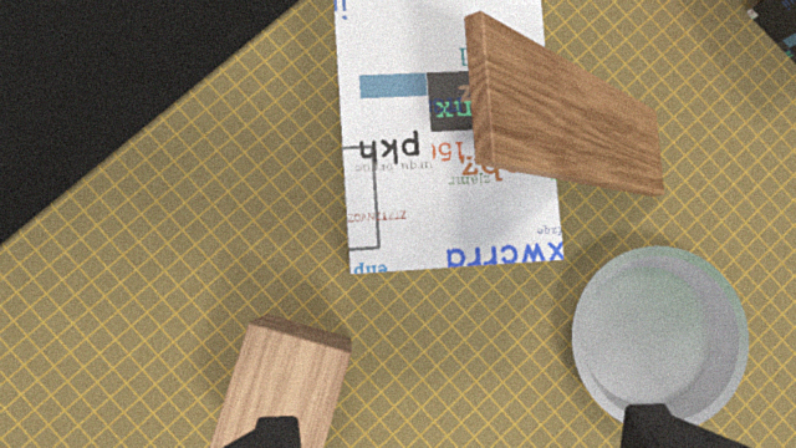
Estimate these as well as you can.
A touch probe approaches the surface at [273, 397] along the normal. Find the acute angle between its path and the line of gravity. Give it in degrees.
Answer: around 0 degrees
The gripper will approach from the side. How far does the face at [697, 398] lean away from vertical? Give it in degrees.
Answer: around 21 degrees
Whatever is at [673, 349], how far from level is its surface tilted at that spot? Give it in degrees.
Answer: around 0 degrees
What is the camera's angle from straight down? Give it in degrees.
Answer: around 7 degrees
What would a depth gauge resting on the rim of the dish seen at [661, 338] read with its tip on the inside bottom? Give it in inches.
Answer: around 0.5 inches
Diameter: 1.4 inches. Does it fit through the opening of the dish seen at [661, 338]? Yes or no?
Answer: yes
